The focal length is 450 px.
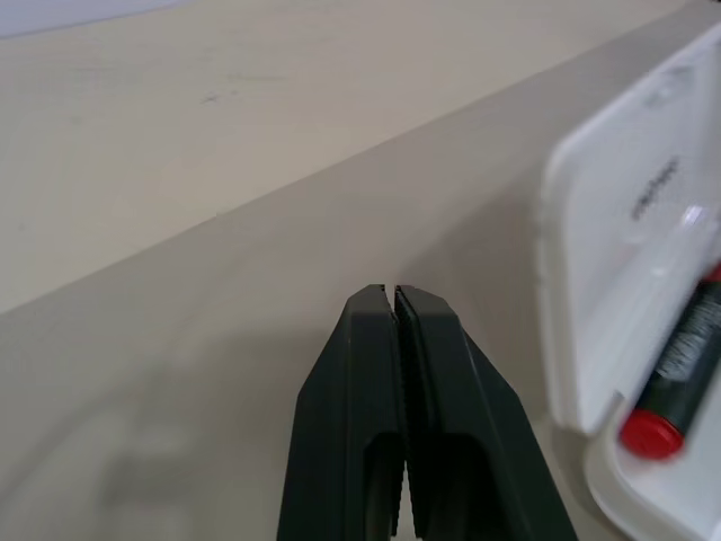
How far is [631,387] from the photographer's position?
0.14 metres

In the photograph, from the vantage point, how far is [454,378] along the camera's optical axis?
6.5 cm

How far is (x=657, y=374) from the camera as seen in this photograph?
15.0 cm

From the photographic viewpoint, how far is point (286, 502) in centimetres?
5.5

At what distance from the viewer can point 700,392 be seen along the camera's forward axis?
0.15 m

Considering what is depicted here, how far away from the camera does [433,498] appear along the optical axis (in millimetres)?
65

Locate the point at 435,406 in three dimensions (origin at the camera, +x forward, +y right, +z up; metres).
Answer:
(0.062, 0.011, -0.019)

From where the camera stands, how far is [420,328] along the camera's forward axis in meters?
0.07

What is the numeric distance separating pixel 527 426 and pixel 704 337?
14.2cm

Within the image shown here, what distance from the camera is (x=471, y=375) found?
0.07 metres

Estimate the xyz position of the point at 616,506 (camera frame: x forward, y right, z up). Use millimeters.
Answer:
(132, 78, -71)

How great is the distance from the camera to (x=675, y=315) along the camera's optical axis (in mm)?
167

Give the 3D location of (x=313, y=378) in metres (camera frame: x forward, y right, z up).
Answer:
(0.068, -0.007, -0.016)

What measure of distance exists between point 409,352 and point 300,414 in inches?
0.85

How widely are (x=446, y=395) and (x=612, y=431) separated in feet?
0.35

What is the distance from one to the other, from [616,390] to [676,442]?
0.072 feet
